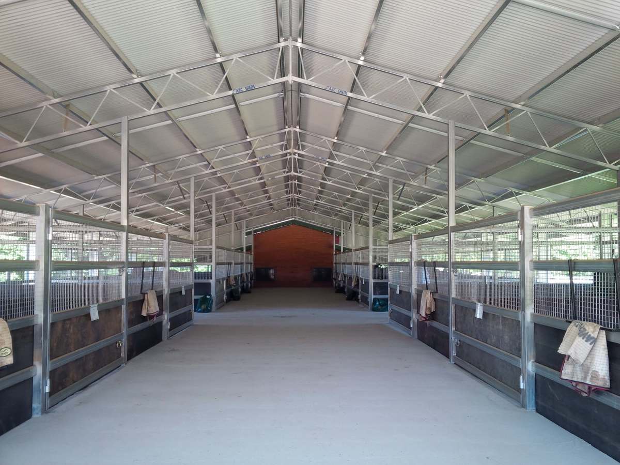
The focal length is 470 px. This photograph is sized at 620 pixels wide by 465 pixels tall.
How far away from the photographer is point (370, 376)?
6168mm

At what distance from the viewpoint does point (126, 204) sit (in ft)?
26.1

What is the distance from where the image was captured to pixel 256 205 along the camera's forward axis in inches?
1070

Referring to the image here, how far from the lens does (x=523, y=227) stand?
16.2 feet

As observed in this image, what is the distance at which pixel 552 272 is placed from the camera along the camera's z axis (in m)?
4.56

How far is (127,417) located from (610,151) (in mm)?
10663

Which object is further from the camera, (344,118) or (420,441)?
(344,118)

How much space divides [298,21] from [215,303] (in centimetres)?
983

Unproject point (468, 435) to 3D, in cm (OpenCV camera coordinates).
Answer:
(135, 173, 399)

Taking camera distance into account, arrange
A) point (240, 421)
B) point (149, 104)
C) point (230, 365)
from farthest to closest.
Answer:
point (149, 104) → point (230, 365) → point (240, 421)

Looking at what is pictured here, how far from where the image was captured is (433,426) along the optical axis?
422 cm

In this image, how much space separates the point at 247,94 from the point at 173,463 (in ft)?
28.8

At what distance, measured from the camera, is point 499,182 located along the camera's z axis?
14.6m

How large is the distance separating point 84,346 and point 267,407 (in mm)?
2455

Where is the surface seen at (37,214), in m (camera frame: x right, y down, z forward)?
(-2.74, -0.18, 4.71)

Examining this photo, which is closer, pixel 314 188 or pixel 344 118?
pixel 344 118

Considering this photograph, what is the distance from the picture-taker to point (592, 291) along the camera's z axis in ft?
13.0

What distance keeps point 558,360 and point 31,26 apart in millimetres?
7732

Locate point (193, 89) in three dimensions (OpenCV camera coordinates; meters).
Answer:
(-2.43, -2.98, 9.76)

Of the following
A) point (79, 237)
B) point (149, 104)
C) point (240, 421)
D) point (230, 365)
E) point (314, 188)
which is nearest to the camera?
point (240, 421)

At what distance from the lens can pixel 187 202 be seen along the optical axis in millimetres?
23281

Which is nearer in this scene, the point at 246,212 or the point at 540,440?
the point at 540,440

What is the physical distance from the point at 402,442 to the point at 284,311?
11262mm
